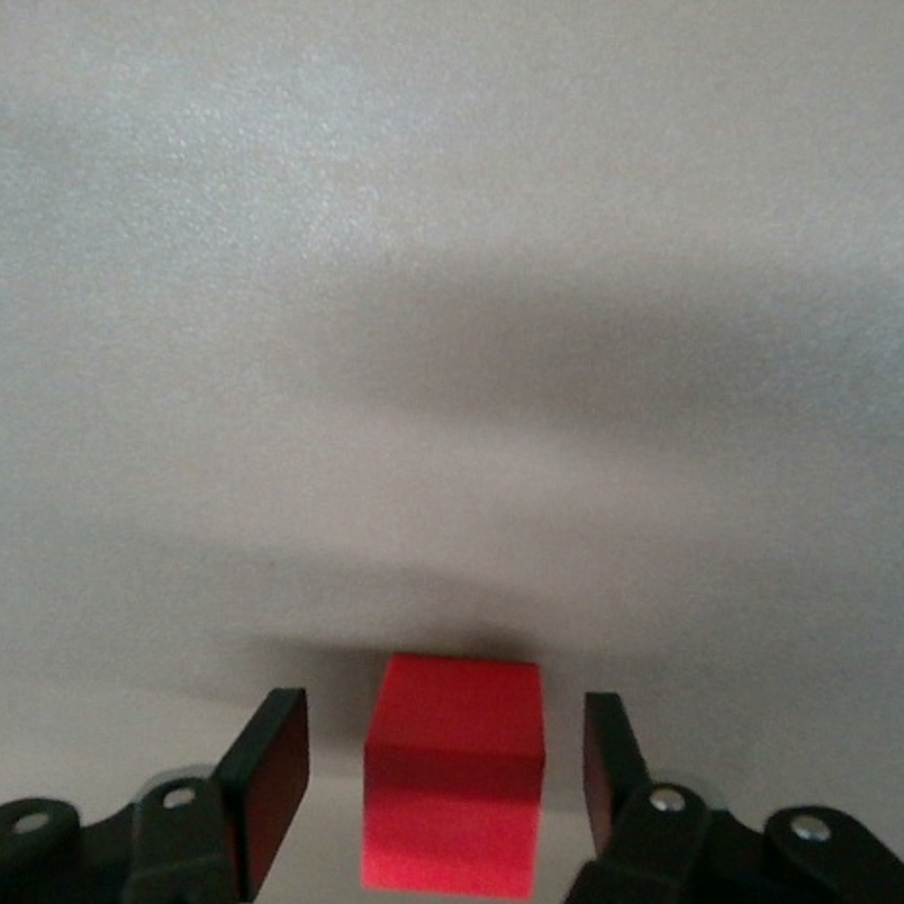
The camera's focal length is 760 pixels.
gripper opening for the red cube at x=453, y=747 - 1.3 in
